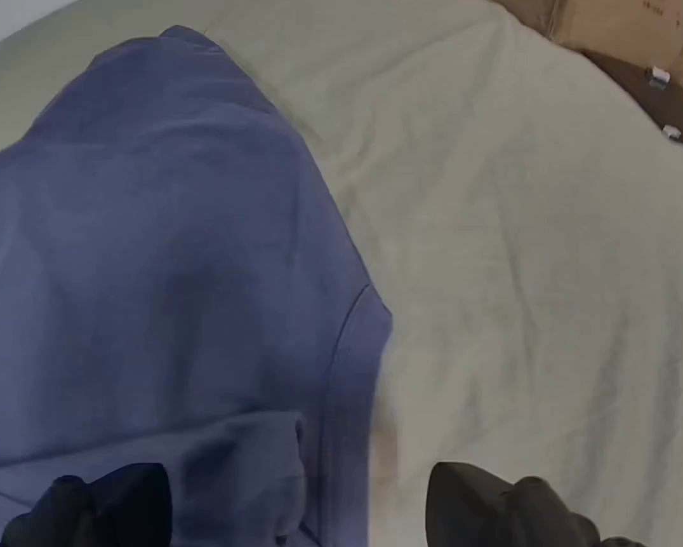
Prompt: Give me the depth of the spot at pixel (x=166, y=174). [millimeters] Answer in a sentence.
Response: From the viewpoint of this photo, the spot at pixel (x=166, y=174) is 174 mm away.

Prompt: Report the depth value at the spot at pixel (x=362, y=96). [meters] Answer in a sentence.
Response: From the viewpoint of this photo, the spot at pixel (x=362, y=96) is 0.227 m away.

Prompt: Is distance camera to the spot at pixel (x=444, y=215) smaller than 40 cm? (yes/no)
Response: yes

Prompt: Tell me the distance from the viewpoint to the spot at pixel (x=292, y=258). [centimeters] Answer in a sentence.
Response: Relative to the camera, the spot at pixel (x=292, y=258) sits at a depth of 15.9 cm.

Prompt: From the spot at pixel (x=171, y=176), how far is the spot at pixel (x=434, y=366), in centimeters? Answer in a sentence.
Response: The straight-line distance between the spot at pixel (x=171, y=176) and the spot at pixel (x=434, y=366) is 16.0 cm.

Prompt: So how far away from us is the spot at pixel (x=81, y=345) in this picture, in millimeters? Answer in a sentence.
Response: Seen from the camera, the spot at pixel (x=81, y=345) lies at a depth of 163 mm.

